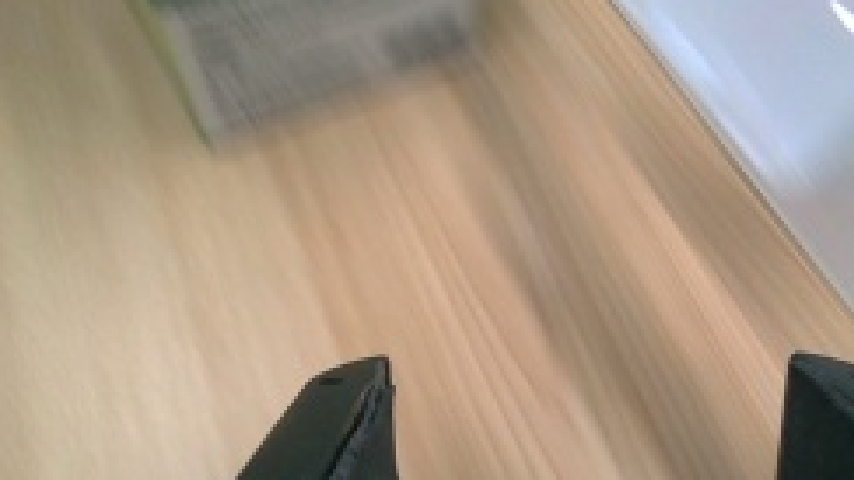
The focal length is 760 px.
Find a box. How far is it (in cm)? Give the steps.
Pixel: (320, 22)
Endpoints: (155, 36), (467, 36)
Size in the image = 467 - 155 = 312 px
Actual size: about 8.0 cm
Distance = focal length * actual size / size in the image = 760 * 8.0 / 312 = 19.5 cm
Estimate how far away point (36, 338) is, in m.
0.160
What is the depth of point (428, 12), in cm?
20.2
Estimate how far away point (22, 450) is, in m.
0.147
